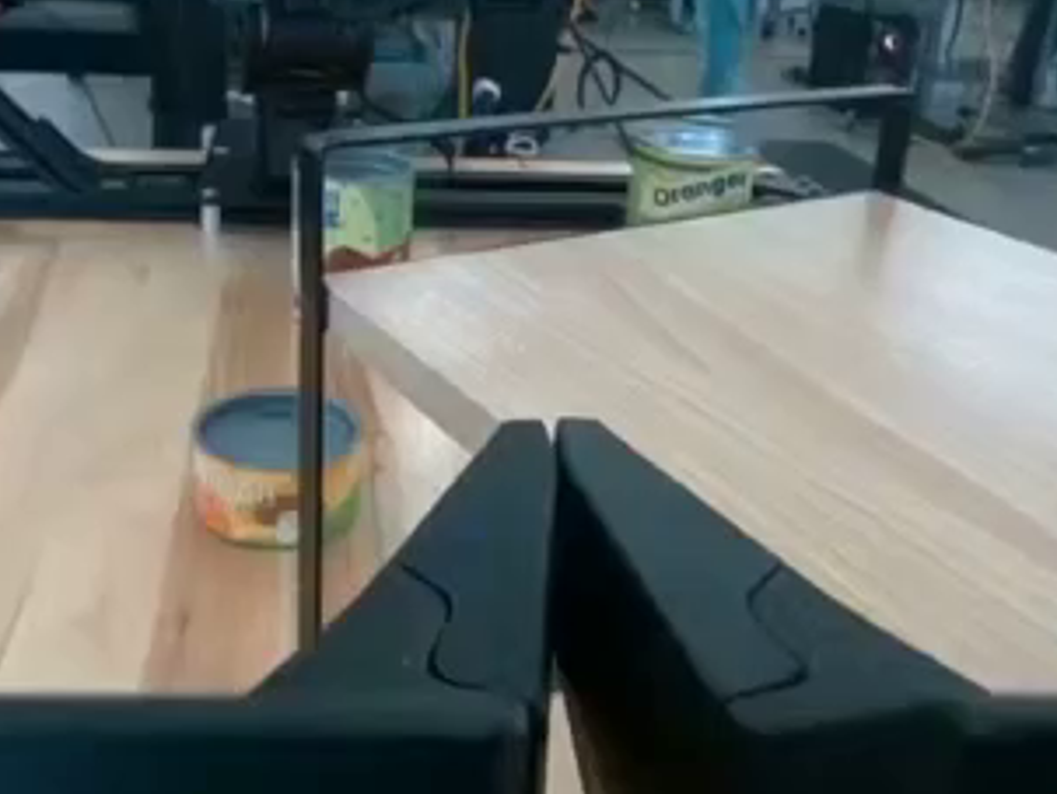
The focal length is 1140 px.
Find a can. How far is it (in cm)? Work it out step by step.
Location: (691, 155)
Edges: (631, 171), (754, 171)
Size in the image = 754 − 631 = 123 px
True size ≈ 6.4 cm
Depth = focal length × true size ÷ size in the image = 1140 × 6.4 ÷ 123 = 59.3 cm
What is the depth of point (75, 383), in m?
0.525
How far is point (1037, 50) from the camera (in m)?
4.101
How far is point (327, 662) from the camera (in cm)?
6.1
